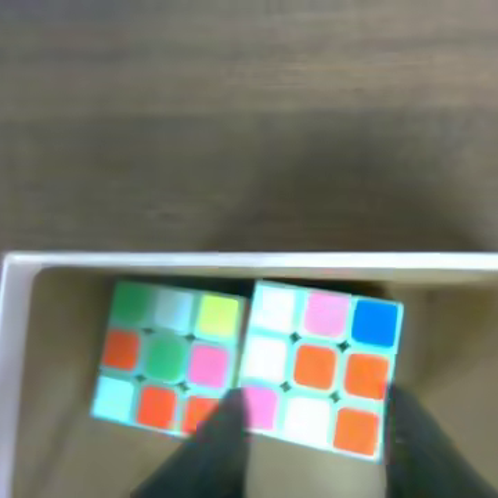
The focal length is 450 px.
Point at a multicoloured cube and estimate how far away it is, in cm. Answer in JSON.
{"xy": [317, 364], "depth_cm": 16.5}
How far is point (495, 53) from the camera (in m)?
0.230
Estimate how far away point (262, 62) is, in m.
0.253
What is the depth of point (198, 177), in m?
0.249
